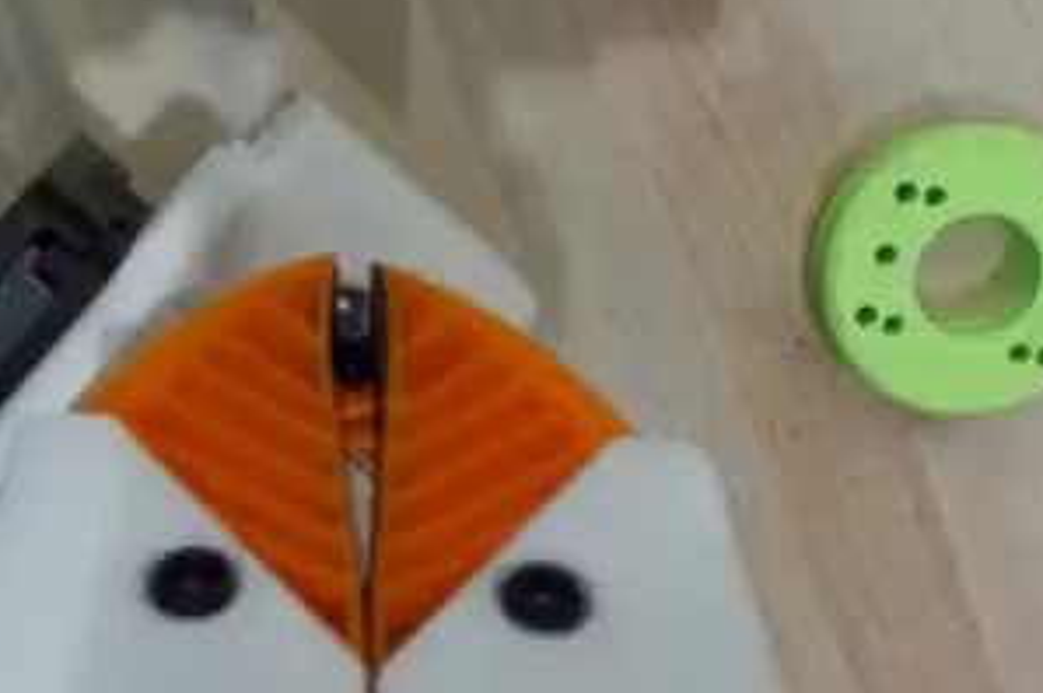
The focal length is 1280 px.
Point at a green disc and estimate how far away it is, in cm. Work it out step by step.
Location: (967, 348)
Endpoints: (967, 124), (967, 411)
Apparent span = 411 - 124 = 287 px
Physical span ≈ 8.7 cm
Depth = focal length · physical span / apparent span = 1280 · 8.7 / 287 = 38.8 cm
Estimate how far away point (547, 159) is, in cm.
39.0
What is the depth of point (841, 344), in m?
0.387
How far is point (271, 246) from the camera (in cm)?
20.3
